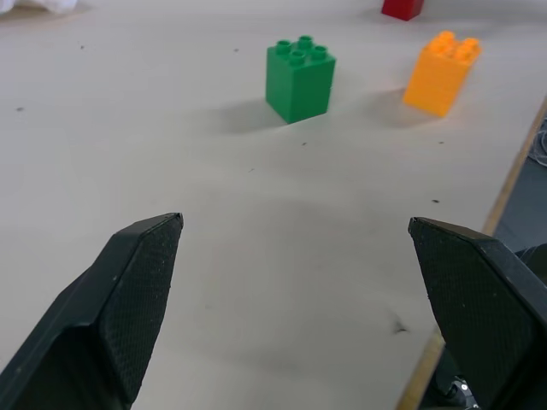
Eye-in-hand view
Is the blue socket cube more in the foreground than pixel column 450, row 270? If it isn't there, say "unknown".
unknown
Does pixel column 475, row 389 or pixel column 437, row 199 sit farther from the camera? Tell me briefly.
Pixel column 437, row 199.
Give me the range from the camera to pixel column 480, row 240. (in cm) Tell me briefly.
7.5 centimetres, roughly.
